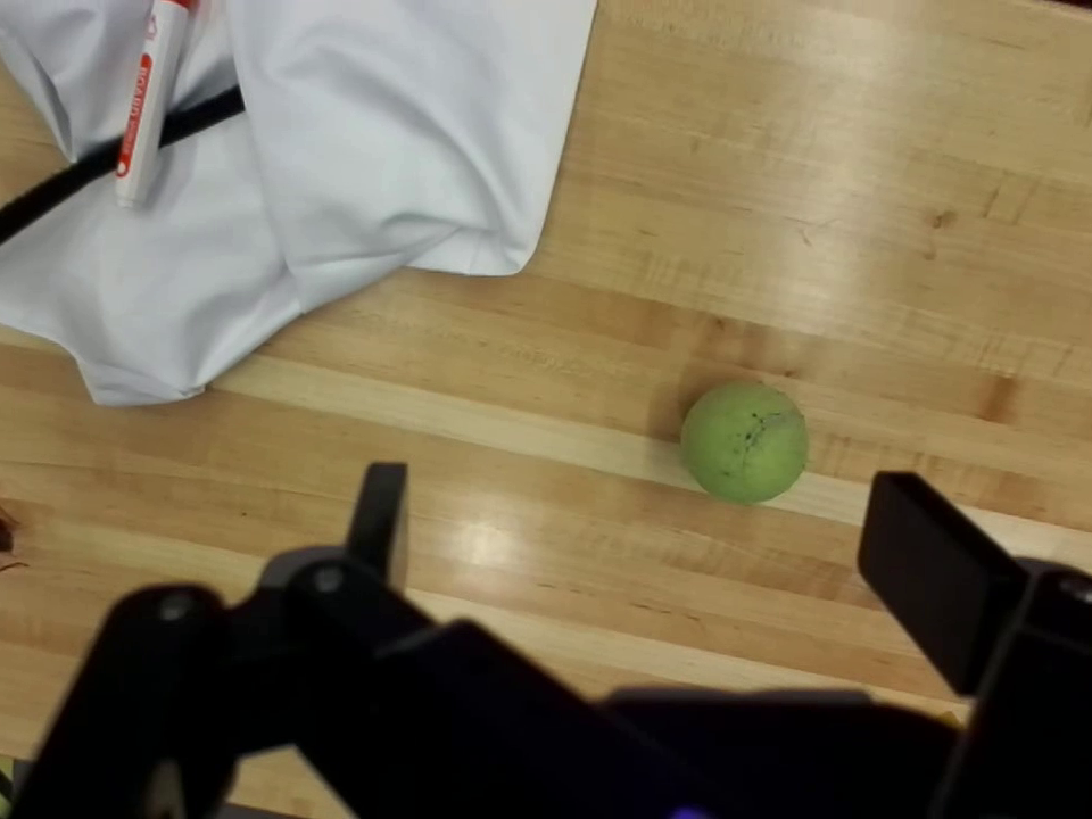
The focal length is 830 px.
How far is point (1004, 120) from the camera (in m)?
0.421
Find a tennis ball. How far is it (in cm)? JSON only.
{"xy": [743, 433], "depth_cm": 42.2}
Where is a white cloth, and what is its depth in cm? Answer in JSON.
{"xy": [379, 168], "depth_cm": 40.8}
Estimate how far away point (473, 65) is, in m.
0.403
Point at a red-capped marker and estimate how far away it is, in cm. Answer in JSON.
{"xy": [151, 92], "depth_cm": 40.0}
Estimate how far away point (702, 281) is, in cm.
45.3
